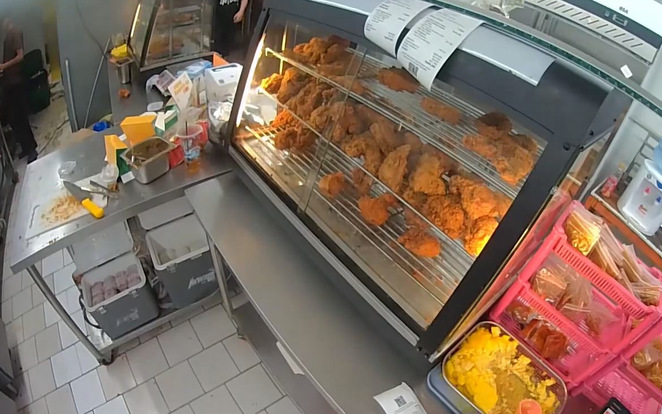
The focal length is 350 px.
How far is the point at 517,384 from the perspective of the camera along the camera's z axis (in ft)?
2.06

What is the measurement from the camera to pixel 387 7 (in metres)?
0.54

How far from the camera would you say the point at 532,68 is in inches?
15.87

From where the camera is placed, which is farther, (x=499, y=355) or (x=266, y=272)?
(x=266, y=272)

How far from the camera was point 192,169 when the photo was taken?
1.18m

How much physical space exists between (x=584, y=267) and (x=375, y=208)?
1.518ft

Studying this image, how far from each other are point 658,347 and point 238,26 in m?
5.13

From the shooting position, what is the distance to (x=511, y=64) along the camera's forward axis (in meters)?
0.42

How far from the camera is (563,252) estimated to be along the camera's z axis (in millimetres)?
543

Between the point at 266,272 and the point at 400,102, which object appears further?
the point at 266,272

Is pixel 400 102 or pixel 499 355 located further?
pixel 400 102

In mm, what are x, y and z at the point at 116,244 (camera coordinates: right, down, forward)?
(-1035, 140, 1411)

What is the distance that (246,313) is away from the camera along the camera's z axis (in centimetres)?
156.4

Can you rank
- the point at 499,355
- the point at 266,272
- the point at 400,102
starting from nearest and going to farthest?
1. the point at 499,355
2. the point at 400,102
3. the point at 266,272

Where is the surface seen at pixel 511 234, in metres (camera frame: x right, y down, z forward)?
(0.266, 0.037, 0.462)

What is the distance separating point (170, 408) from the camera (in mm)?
1281

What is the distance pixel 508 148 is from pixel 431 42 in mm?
251

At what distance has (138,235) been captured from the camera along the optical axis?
1877 mm

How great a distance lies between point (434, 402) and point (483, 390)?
0.392 ft

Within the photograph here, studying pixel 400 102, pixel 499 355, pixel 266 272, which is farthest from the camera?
pixel 266 272

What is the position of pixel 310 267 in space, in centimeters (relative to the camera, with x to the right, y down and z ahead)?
(-5.3, 15.2, 86.4)

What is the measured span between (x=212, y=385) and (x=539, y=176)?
1561 mm

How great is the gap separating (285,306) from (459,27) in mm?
773
